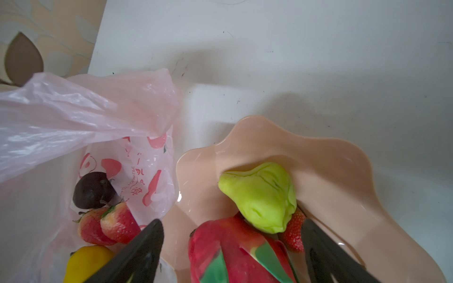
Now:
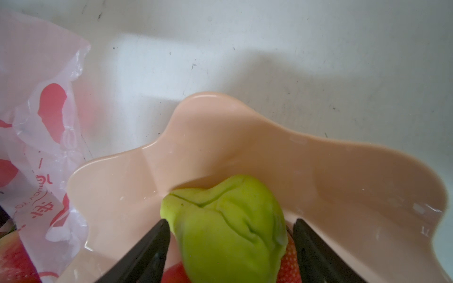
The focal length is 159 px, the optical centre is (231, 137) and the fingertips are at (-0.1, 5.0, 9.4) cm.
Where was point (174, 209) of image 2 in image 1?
[229, 178]
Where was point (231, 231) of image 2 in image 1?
[266, 184]
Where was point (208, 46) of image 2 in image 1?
[248, 90]
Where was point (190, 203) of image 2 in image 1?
[239, 176]
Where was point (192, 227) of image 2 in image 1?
[244, 183]
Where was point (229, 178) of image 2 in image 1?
[263, 164]
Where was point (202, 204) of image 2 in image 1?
[246, 175]
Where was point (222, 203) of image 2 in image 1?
[260, 172]
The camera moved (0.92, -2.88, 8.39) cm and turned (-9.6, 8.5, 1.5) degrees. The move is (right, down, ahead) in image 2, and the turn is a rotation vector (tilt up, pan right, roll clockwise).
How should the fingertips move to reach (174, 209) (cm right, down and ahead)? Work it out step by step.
In image 1: (229, 178)
Lens distortion: small
Corrected for the turn = (229, 178) rotated by (9.6, -8.5, -1.5) degrees = (206, 151)
Shift in y = 151 - 209 = -58 px
Pixels from centre = 151 - 137 = 14 px
Depth = (focal length * move down - pixels from centre * move ahead) / shift = (159 * (-2.88) - 14 * 8.39) / (-58) = (-457.92 - 117.46) / (-58) = -575.38 / (-58) = 9.9 cm
Right of the camera: about -3.5 cm
Down from the camera: about 4.2 cm
Offset = (right, down, depth) - fingertips = (-3.5, 4.2, 9.9) - (-0.1, 5.0, 9.4) = (-3.4, -0.8, 0.5) cm
Between the fingers? maybe
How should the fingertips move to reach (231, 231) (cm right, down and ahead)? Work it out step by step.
In image 1: (266, 184)
Lens distortion: small
Corrected for the turn = (266, 184) rotated by (9.6, -8.5, -1.5) degrees = (242, 155)
Shift in y = 155 - 231 = -76 px
Pixels from centre = 155 - 137 = 18 px
Depth = (focal length * move down - pixels from centre * move ahead) / shift = (159 * (-2.88) - 18 * 8.39) / (-76) = (-457.92 - 151.02) / (-76) = -608.94 / (-76) = 8.0 cm
Right of the camera: about 0.0 cm
Down from the camera: about 4.4 cm
Offset = (right, down, depth) - fingertips = (0.0, 4.4, 8.0) - (-0.1, 5.0, 9.4) = (0.1, -0.6, -1.4) cm
Between the fingers? maybe
